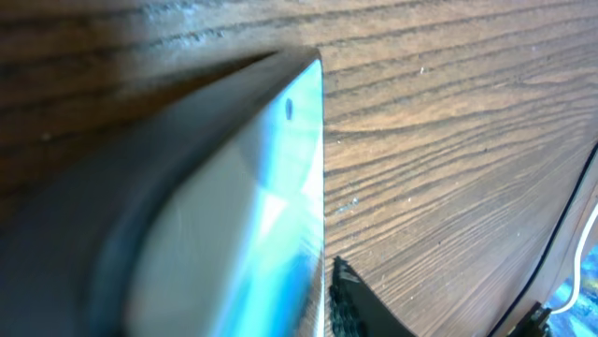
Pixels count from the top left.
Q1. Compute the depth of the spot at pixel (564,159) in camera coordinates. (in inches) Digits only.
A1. 10.5

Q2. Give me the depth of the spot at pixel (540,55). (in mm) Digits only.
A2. 163

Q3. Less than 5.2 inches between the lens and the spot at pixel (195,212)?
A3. Yes.

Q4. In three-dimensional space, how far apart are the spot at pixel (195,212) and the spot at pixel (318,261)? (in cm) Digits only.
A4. 4.7

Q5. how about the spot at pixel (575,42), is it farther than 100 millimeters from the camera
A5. Yes.

